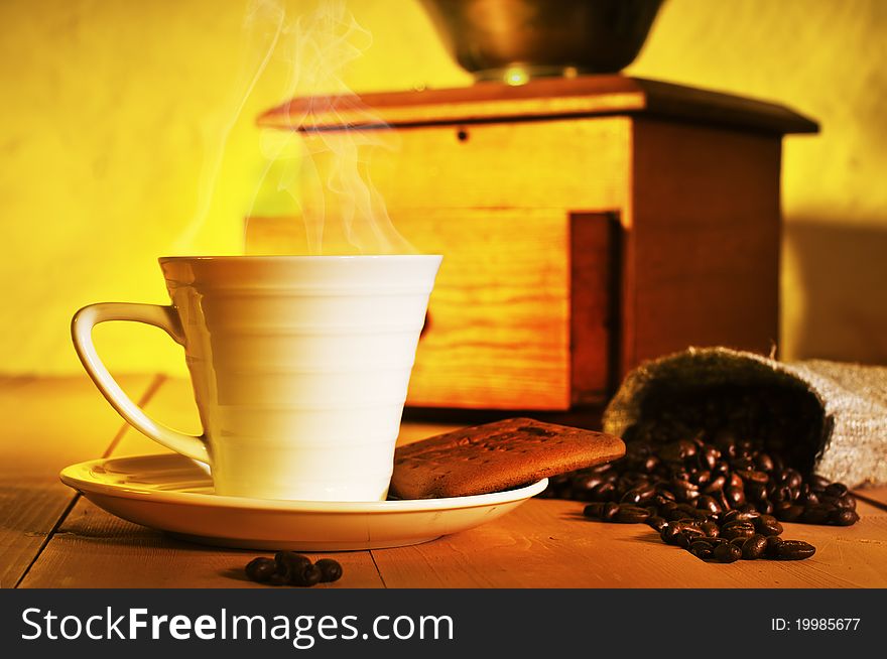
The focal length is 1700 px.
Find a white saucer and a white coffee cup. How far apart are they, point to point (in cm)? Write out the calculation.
White saucer: pixel (274, 522), depth ~ 45.0 cm
White coffee cup: pixel (283, 367), depth ~ 46.7 cm
Difference across the image ~ 4.1 cm
Depth difference = 46.7 - 45.0 = 1.7 cm
Straight-line distance = sqrt(difference across the image**2 + depth difference**2) = sqrt(4.1**2 + 1.7**2) = 4.4 cm
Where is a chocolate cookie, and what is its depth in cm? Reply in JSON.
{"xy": [497, 458], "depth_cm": 48.5}
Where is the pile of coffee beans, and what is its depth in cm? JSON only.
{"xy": [717, 478], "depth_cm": 56.0}
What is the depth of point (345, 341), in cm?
46.9
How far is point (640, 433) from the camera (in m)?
0.619
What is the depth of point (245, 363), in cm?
46.9
